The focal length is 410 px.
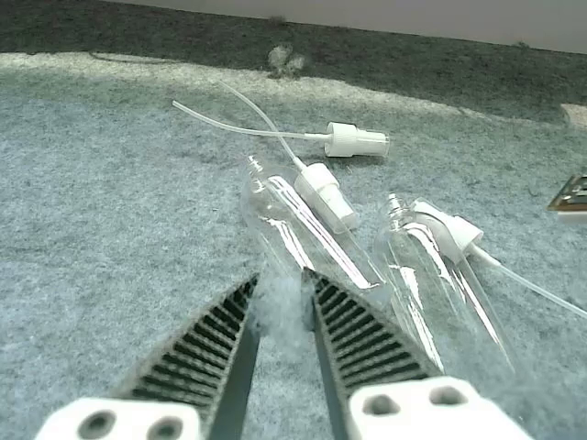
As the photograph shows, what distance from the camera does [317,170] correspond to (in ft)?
0.808

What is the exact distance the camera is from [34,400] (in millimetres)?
174

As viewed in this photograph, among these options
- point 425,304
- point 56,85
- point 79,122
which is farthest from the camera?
point 56,85

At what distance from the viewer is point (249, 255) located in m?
0.229

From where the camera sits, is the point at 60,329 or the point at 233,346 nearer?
the point at 233,346

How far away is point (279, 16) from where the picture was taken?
1.335 ft

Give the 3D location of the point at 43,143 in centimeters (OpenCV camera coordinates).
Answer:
(-16.4, -5.0, 27.3)

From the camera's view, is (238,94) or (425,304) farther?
(238,94)

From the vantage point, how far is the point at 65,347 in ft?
0.618

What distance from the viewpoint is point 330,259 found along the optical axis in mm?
231

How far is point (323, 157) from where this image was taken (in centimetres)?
28.6

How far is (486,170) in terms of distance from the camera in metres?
0.290

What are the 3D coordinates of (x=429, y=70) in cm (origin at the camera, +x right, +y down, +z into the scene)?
(12.2, -13.3, 37.1)

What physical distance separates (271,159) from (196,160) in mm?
50

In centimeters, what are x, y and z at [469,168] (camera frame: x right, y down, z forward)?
(12.3, -3.6, 29.1)

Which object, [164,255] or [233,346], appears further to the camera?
[164,255]

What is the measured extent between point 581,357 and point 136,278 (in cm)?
22.8

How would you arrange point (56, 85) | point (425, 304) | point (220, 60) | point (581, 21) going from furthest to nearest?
point (581, 21) → point (220, 60) → point (56, 85) → point (425, 304)

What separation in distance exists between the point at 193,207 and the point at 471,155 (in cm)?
20.0

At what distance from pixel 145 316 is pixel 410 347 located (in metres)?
0.148

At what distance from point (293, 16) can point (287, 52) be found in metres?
0.092

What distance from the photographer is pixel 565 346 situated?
20.9 centimetres

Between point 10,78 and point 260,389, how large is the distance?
30.3 cm
